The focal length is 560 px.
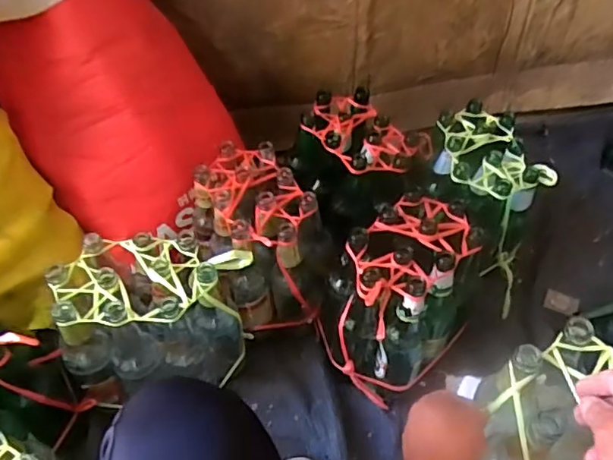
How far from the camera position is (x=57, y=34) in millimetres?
810

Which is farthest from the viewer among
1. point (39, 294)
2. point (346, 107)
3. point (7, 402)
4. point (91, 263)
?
point (346, 107)

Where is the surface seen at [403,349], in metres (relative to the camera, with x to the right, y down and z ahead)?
(0.140, 0.173, 0.817)

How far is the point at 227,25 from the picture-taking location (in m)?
1.044

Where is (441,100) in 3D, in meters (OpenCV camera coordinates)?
(0.292, -0.279, 1.214)

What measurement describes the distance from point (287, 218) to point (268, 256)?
0.314 feet

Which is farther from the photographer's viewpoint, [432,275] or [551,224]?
[551,224]

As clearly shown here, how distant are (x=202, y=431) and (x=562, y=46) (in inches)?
46.42

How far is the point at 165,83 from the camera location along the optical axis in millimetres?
924

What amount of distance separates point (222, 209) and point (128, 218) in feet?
0.557

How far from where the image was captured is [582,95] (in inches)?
50.79

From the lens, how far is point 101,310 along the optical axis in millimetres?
739

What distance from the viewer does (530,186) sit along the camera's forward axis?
916mm

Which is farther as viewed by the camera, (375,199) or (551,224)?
(551,224)

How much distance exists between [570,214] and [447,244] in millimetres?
490

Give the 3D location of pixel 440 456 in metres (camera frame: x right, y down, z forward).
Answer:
(0.111, 0.188, 0.467)

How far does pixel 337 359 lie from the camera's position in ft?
2.953

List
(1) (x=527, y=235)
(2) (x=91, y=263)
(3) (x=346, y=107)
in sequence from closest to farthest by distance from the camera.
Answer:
(2) (x=91, y=263)
(3) (x=346, y=107)
(1) (x=527, y=235)

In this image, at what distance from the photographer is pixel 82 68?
32.88 inches

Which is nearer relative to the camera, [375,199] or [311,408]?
[311,408]

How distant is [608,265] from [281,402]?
0.694 m

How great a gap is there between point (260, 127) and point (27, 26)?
0.510 m

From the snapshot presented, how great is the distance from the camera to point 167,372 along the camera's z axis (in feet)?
2.645
